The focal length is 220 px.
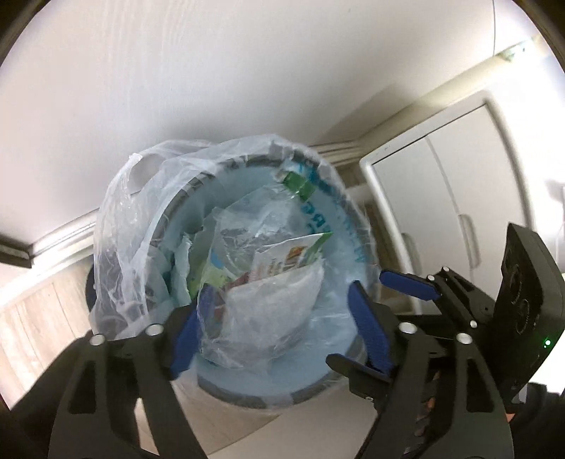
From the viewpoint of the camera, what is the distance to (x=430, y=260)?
328 millimetres

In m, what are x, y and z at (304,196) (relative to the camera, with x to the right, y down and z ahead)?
(0.028, -0.039, 0.246)

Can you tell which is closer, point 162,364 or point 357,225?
point 162,364

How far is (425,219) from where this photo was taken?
0.32 m

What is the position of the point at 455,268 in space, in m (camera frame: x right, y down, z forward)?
(0.312, 0.067, 0.291)

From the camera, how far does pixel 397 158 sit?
32.3cm

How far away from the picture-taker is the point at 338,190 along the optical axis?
244 millimetres

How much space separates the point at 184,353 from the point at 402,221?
1.279ft

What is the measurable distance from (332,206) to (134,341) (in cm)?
23.6

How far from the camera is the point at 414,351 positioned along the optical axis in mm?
61

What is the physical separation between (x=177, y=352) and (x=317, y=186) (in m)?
0.21

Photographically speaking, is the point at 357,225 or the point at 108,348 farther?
the point at 357,225

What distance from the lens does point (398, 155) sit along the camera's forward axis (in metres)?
0.32

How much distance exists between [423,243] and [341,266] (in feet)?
0.62

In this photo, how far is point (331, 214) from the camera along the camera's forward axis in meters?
0.26

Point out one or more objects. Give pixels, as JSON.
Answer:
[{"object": "pale baseboard", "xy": [64, 240]}, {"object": "light wood-plank floor", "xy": [28, 318]}, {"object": "loose translucent bag handle", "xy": [120, 254]}, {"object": "plain white wall", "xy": [177, 71]}]

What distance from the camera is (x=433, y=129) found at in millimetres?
254
